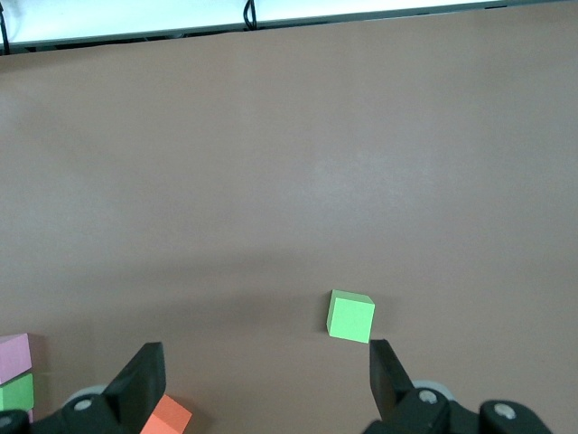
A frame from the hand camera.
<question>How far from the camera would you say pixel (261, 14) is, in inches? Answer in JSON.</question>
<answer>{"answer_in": 23.1}</answer>
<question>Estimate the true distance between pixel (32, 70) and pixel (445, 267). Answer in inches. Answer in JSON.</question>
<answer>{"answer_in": 30.7}</answer>
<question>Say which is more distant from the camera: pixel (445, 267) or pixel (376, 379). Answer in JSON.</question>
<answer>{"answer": "pixel (445, 267)"}</answer>
